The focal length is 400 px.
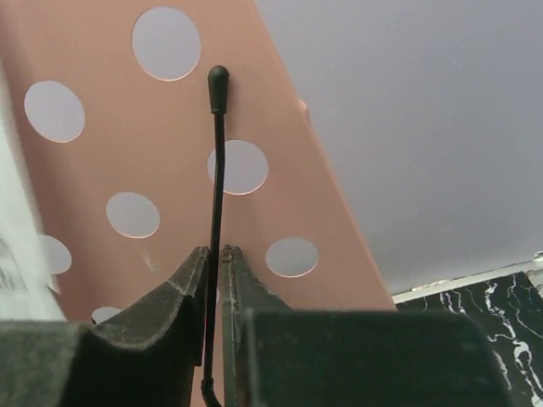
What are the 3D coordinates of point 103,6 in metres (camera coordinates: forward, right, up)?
(0.113, -0.049, 0.058)

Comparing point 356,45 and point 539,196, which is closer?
point 356,45

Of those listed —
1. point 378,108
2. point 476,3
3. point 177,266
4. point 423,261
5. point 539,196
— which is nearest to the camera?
point 177,266

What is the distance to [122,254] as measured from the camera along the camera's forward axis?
5.94 inches

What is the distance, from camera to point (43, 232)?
146 millimetres

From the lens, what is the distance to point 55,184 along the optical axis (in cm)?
13.6

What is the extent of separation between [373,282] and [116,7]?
0.430 ft

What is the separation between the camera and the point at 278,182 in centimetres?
13.6

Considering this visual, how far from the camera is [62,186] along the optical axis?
13.6 centimetres

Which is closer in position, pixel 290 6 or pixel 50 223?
pixel 50 223

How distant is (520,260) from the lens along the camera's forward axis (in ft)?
2.319

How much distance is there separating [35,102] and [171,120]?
0.148 ft

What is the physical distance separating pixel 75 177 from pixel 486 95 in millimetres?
517

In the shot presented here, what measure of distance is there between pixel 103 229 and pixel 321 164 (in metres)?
0.083

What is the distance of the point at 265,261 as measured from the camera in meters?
0.153

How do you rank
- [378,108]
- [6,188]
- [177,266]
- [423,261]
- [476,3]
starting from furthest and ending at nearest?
[423,261]
[378,108]
[476,3]
[6,188]
[177,266]

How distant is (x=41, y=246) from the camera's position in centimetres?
15.0

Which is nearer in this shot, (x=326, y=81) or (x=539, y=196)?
(x=326, y=81)

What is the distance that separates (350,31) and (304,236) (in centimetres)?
38.2

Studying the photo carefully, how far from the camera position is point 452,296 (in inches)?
27.59

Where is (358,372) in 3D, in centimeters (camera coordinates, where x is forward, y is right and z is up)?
(3.2, 0.7, -1.3)

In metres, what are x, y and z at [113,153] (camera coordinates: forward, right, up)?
(0.130, -0.053, 0.017)

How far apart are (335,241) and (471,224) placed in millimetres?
583
